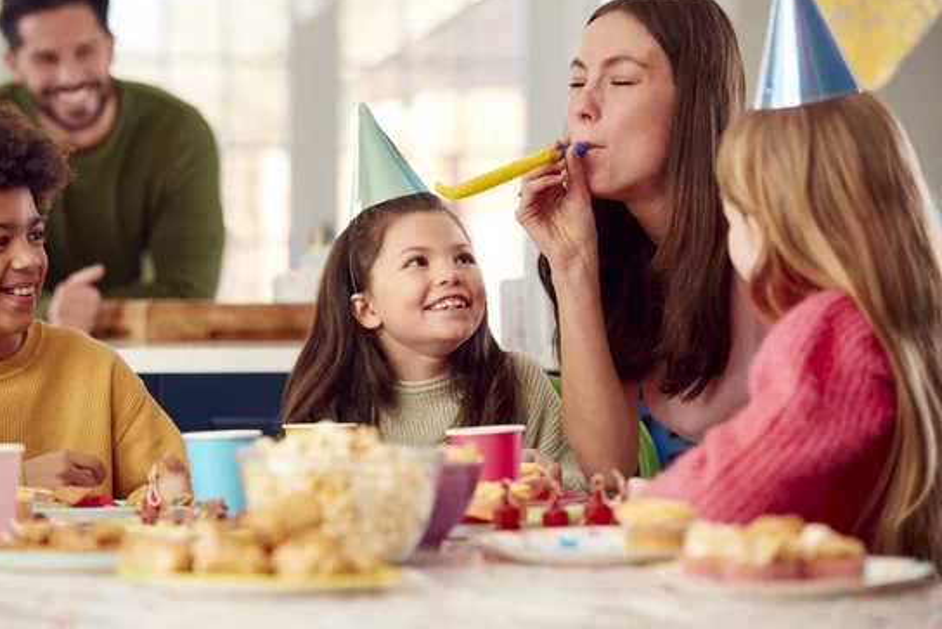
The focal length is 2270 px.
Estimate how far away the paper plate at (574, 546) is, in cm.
196.2
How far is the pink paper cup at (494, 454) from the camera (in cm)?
229.7
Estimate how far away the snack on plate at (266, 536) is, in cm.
179.1
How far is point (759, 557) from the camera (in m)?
1.74
